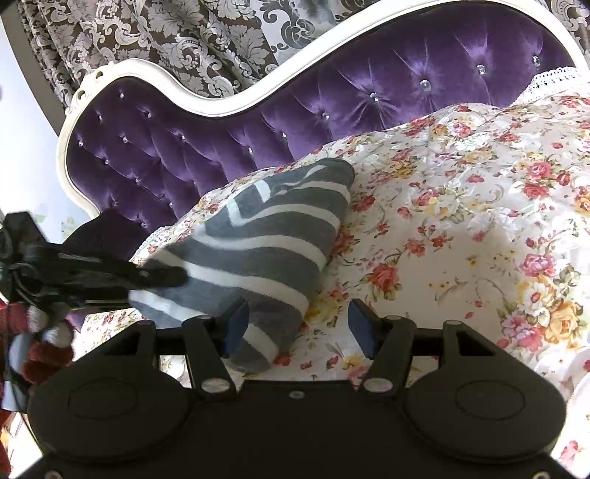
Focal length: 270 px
When you look at this photo, can you tell me which of the two, the floral bedspread located at column 461, row 221 or the purple tufted headboard located at column 332, row 96, is positioned farther away from the camera that took it?
Answer:
The purple tufted headboard
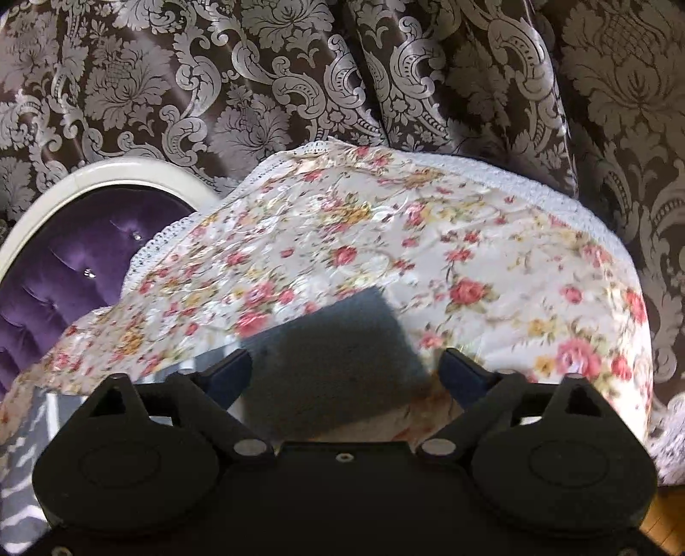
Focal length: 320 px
When you look at this photo, can you tell me which of the two, the shirt located at column 338, row 342 or the floral cloth located at column 428, row 239, is positioned farther away from the camera that took it?
Answer:
The floral cloth
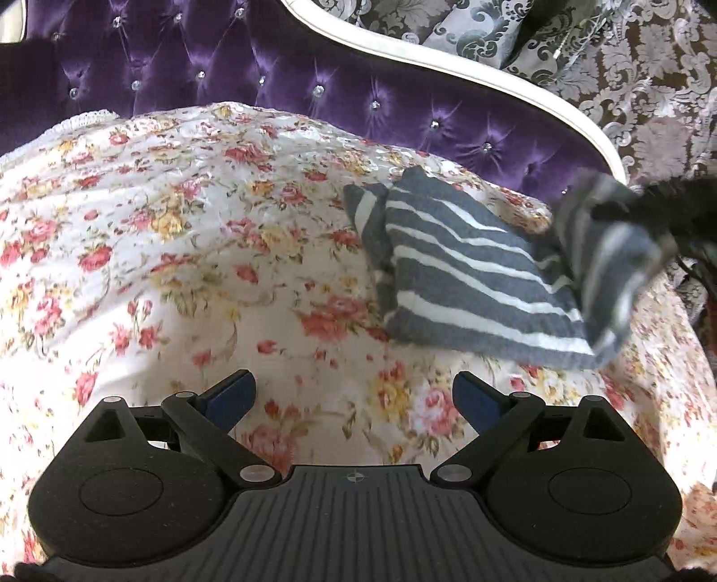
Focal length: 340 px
When you look at this photo, can you tell me which of the two, the floral bedspread located at column 179, row 250 or the spot at pixel column 476, row 93, is positioned farther away from the camera that took it?
Answer:
The spot at pixel column 476, row 93
